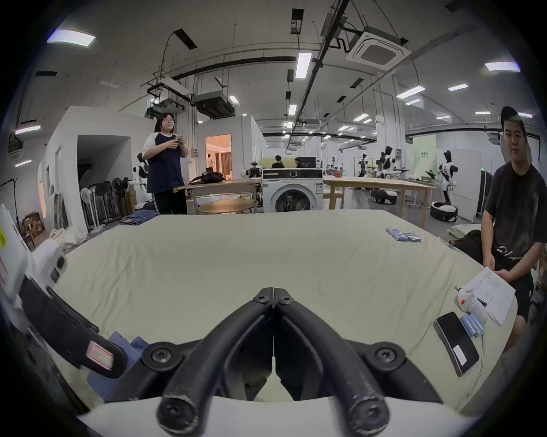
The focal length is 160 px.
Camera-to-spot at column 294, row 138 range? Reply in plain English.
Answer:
The estimated depth of the spot at column 294, row 138 from the camera is 7.55 meters.
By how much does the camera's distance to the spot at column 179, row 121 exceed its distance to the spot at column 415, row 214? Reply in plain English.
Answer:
From the viewpoint, the spot at column 179, row 121 is farther than the spot at column 415, row 214 by approximately 2.06 meters.
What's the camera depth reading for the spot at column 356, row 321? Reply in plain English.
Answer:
From where the picture was taken, the spot at column 356, row 321 is about 0.25 meters away.
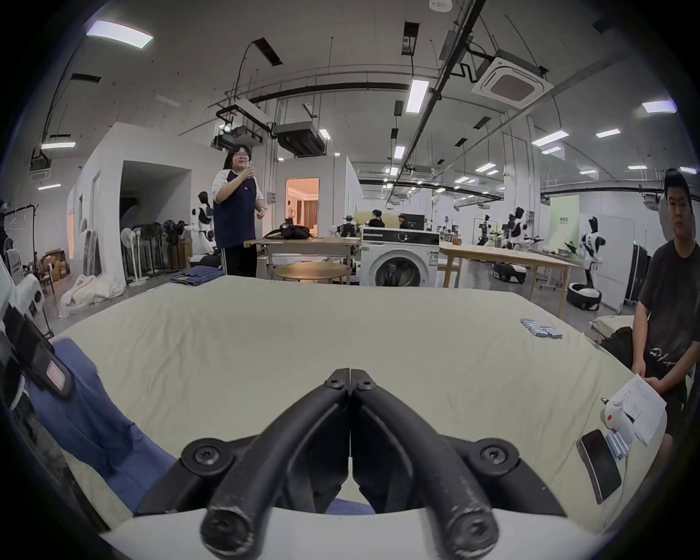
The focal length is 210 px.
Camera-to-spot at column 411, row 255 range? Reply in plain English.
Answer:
The estimated depth of the spot at column 411, row 255 from the camera is 1.46 meters.
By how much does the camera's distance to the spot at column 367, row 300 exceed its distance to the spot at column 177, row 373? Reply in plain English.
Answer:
From the viewpoint, the spot at column 367, row 300 is farther than the spot at column 177, row 373 by approximately 0.51 meters.
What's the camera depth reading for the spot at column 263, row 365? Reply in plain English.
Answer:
From where the picture was taken, the spot at column 263, row 365 is about 0.39 meters away.
